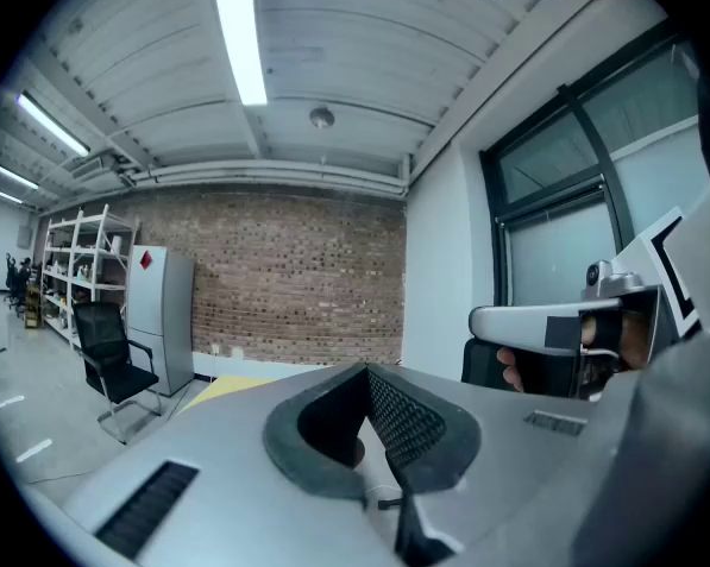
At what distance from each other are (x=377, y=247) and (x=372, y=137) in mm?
1260

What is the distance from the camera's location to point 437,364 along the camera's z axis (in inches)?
56.82

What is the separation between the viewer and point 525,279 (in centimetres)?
98.0

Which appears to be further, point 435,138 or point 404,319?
point 404,319

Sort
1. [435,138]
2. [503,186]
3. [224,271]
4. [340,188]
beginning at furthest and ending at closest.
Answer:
[340,188], [224,271], [435,138], [503,186]

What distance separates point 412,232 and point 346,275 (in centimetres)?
95.8

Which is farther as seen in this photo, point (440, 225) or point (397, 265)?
point (397, 265)

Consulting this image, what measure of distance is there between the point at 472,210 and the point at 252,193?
7.720ft

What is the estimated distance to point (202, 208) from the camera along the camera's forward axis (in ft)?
5.828

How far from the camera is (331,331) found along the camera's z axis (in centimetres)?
203.7

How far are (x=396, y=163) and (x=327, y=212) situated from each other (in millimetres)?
1067

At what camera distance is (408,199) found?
7.177 ft

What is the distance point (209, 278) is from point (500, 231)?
2.909m

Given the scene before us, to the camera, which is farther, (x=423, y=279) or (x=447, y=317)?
(x=423, y=279)

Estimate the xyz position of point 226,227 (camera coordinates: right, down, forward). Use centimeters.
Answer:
(-153.7, -65.1, 184.2)

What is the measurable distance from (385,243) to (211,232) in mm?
2161

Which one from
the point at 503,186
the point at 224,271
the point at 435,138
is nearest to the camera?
the point at 503,186

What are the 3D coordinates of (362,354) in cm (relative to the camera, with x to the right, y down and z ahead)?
(8.1, 86.4, 209.0)

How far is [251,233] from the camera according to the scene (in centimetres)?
189.9

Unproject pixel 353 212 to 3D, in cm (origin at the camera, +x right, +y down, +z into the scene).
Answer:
(-2.0, -88.6, 212.5)

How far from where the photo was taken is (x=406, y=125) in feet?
4.394

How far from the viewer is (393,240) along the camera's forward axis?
7.229 ft

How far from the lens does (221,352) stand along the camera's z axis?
179.2 centimetres
